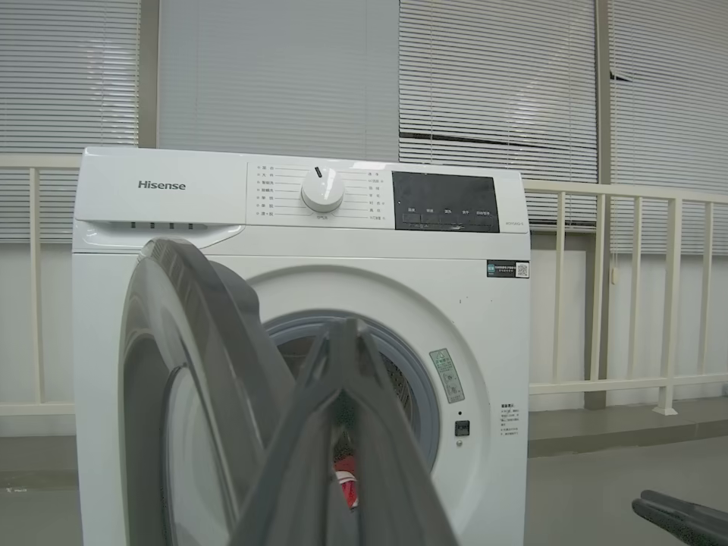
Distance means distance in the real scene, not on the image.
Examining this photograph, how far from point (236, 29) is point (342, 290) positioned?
101.0 centimetres

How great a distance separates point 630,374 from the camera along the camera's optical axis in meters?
1.300

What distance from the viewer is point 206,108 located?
3.463ft

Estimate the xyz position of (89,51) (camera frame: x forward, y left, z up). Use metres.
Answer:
(0.979, 0.777, 0.627)

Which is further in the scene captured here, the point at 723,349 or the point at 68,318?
the point at 723,349

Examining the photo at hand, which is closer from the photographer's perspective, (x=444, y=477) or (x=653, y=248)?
(x=444, y=477)

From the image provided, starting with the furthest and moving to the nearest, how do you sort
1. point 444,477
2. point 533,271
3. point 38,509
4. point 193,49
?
point 533,271
point 193,49
point 38,509
point 444,477

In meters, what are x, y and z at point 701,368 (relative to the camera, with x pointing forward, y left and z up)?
(1.315, -1.199, -0.340)

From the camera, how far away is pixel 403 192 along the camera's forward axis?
0.478 m

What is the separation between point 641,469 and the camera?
1160mm

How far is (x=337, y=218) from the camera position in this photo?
454mm

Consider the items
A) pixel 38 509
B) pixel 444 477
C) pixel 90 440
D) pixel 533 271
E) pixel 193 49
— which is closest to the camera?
pixel 90 440

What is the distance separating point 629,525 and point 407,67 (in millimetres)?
1402

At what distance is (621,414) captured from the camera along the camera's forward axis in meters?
1.368

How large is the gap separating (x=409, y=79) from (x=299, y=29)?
0.368 meters

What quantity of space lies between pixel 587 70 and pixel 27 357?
1983 millimetres

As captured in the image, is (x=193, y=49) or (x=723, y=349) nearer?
(x=193, y=49)

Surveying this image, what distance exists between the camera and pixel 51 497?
0.906m

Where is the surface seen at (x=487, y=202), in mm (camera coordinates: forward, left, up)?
(502, -166, 95)

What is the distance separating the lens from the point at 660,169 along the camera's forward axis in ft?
4.287

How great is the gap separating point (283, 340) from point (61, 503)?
0.933 metres

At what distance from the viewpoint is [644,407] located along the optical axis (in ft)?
4.539

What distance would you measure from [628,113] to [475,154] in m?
0.597
